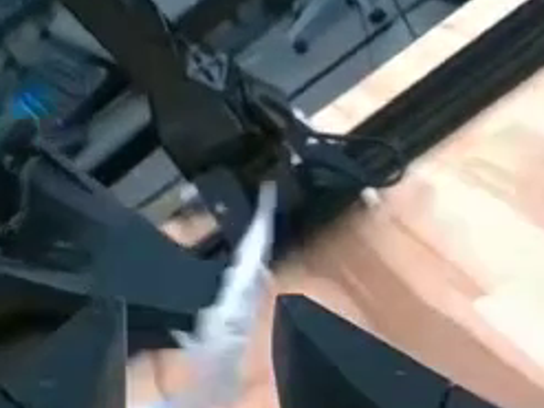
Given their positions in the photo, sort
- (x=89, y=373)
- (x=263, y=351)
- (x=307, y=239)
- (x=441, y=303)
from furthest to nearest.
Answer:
1. (x=307, y=239)
2. (x=263, y=351)
3. (x=441, y=303)
4. (x=89, y=373)

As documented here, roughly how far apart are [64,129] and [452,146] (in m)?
0.607

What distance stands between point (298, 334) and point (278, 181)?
20.28 inches

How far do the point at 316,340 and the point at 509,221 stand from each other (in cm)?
44.7

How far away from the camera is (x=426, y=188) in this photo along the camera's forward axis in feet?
1.920

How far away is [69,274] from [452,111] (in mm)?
503

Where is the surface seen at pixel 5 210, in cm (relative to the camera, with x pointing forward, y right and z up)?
(17.9, -7.0, -0.2)

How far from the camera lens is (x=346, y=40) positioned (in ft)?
10.370

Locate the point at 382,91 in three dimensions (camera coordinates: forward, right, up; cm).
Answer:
(74.2, 10.6, 11.2)

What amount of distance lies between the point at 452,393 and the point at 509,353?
373 millimetres

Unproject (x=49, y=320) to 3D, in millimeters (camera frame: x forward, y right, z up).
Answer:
(175, -57, -30)

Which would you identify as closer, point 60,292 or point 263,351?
point 60,292

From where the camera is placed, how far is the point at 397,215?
0.581 m

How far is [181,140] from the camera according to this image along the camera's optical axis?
1.787ft

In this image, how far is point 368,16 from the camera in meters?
3.227

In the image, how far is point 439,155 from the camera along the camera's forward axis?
610 millimetres

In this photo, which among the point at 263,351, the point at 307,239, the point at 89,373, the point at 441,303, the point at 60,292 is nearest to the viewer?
the point at 89,373

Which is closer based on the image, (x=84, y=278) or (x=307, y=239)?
(x=84, y=278)

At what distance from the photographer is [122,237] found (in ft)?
0.588

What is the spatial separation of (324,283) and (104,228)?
0.393 meters

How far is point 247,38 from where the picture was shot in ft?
11.812

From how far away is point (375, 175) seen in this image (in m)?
0.611

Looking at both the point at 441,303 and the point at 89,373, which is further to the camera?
the point at 441,303
